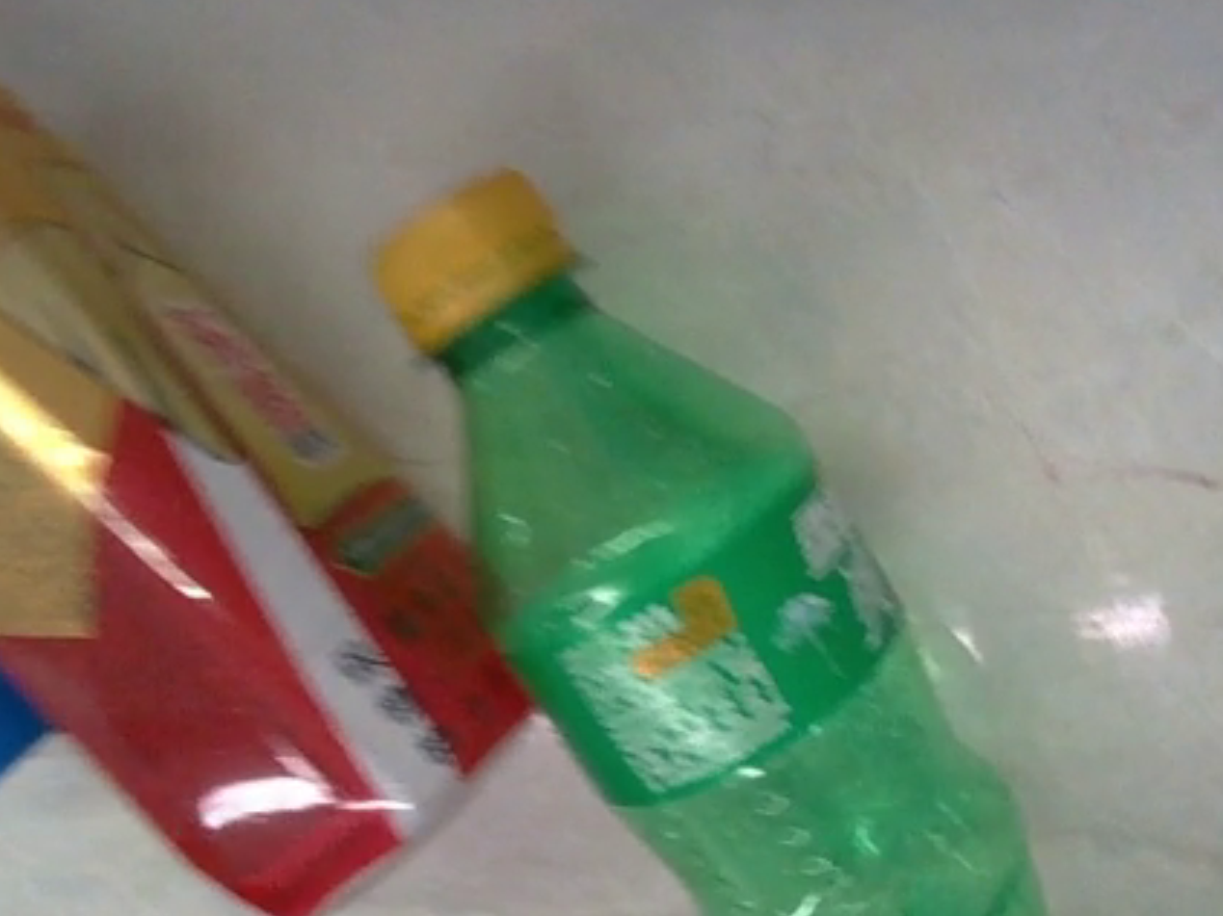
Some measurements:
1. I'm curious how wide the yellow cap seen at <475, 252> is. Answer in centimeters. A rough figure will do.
I'd say 2 cm.
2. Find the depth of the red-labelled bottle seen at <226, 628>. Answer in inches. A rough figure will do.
The camera is 7 in from the red-labelled bottle seen at <226, 628>.
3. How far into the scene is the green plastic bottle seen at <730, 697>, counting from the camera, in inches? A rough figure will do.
7 in from the camera.
